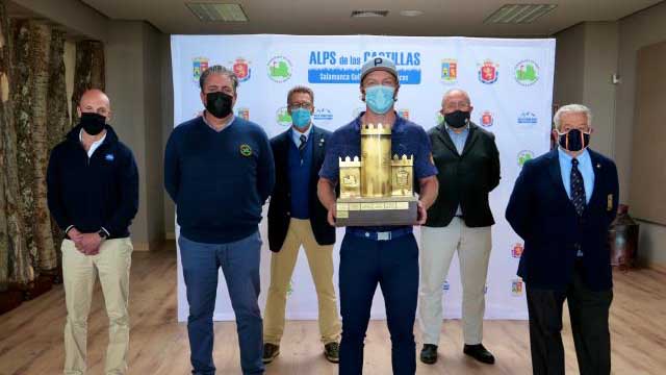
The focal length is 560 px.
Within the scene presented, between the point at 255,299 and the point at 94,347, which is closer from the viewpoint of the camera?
the point at 255,299

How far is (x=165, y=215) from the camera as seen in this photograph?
823 cm

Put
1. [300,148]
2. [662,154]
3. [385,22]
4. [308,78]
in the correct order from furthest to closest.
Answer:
[385,22]
[662,154]
[308,78]
[300,148]

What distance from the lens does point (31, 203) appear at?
16.9 ft

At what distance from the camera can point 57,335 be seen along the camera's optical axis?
12.9ft

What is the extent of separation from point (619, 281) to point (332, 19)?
4.48 m

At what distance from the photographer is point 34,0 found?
4.96 metres

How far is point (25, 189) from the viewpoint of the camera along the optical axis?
5113 millimetres

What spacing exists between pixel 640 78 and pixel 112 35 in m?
6.46

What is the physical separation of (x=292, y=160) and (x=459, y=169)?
1.00 m

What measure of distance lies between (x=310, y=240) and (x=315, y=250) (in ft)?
0.25

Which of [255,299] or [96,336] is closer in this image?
[255,299]

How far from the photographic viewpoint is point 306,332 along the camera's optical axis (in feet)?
13.1

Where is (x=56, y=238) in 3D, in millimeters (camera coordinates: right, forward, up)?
(-2812, 5711, -514)

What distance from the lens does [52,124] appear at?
5.62 m

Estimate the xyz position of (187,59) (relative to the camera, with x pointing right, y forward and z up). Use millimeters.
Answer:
(-1024, 3959, 899)

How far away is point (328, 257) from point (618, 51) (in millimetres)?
5575

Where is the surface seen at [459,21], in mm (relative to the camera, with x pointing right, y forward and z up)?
(1621, 7195, 2128)

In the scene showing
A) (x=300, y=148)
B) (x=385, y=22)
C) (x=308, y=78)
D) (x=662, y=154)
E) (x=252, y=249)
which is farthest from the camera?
(x=385, y=22)

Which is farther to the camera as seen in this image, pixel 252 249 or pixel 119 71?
pixel 119 71

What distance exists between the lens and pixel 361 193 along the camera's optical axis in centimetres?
224

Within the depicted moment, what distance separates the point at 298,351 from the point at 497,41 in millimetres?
2604

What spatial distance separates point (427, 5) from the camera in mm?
6336
